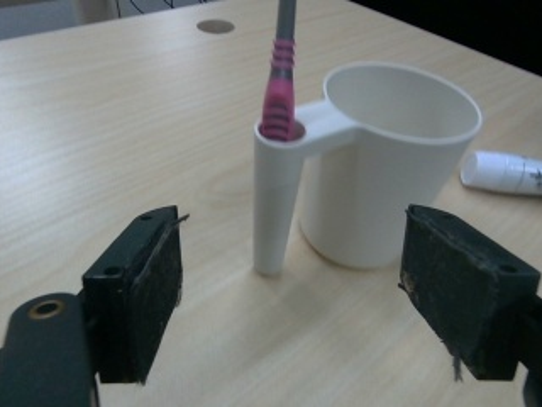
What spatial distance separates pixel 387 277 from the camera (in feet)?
0.732

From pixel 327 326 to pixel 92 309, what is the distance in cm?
15.1

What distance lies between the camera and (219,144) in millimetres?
299

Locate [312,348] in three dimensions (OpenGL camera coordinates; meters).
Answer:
(0.021, -0.074, -0.188)

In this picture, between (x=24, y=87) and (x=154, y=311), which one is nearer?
(x=154, y=311)

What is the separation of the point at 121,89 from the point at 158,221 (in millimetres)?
305

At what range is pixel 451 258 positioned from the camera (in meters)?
0.082

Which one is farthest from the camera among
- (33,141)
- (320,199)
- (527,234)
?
(33,141)

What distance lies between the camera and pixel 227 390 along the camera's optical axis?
16.9cm

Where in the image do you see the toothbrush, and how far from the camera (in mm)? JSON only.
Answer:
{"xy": [280, 83], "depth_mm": 138}

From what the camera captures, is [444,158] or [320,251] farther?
[320,251]

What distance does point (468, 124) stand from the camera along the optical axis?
0.186 m

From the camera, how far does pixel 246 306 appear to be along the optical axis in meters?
0.200

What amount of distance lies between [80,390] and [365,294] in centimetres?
18.6

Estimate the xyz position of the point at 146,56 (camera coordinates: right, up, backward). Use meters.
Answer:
(-0.137, 0.161, -0.401)

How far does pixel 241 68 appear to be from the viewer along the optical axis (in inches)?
15.74

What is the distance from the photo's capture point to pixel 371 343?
193 mm
